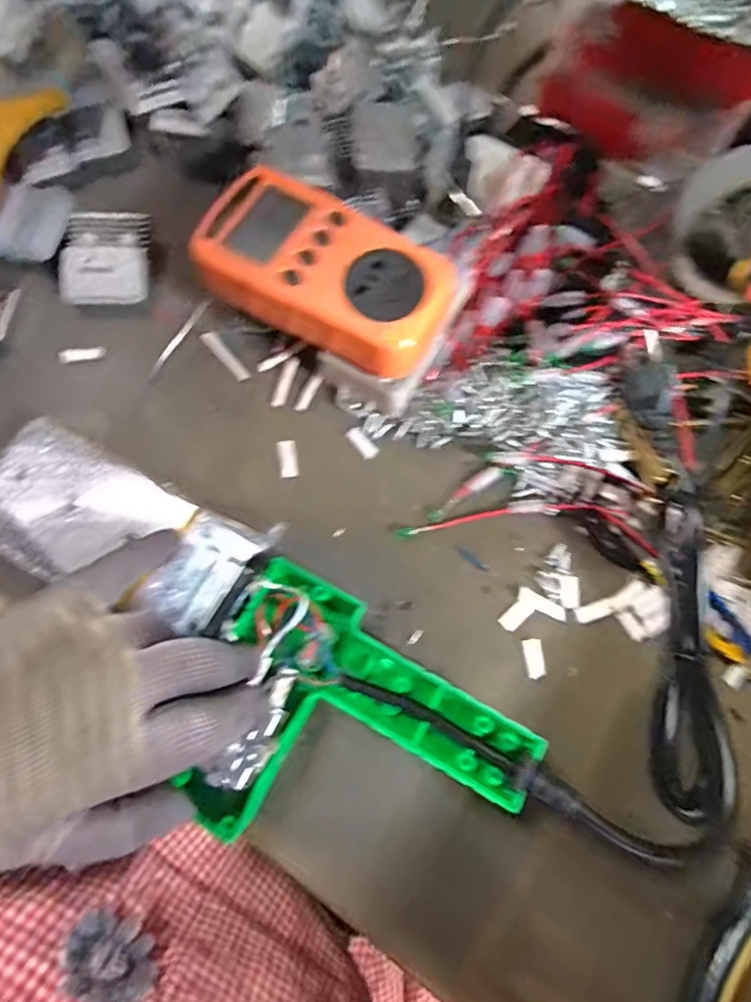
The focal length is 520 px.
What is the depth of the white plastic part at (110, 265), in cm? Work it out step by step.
Endpoints: (103, 211), (103, 306)
True span ≈ 5.7 cm
Apparent span = 306 - 211 = 95 px
Depth = focal length × true span / apparent span = 520 × 5.7 / 95 = 31.2 cm
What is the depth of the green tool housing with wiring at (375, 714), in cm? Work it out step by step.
Endpoints: (181, 787), (521, 789)
True span ≈ 15.6 cm
Apparent span = √((521 - 181)² + (789 - 787)²) = 340 px
Depth = focal length × true span / apparent span = 520 × 15.6 / 340 = 23.9 cm
